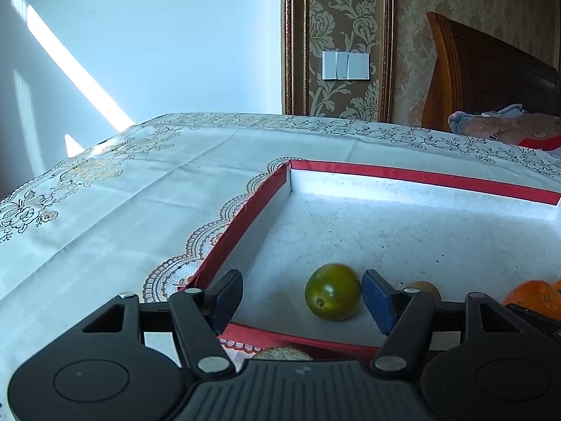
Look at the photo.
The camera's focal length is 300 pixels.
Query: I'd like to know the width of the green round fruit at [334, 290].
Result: 0.032 m
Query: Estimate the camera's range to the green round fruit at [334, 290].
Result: 0.165 m
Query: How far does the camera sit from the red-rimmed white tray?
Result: 0.244 m
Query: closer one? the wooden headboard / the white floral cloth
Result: the white floral cloth
